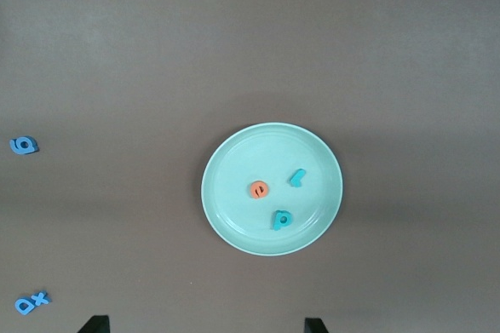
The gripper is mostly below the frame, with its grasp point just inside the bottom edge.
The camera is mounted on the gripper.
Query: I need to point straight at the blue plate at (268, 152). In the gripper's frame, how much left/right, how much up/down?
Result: Right 6.5 centimetres; up 9.7 centimetres
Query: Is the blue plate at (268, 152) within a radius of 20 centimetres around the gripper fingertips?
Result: No
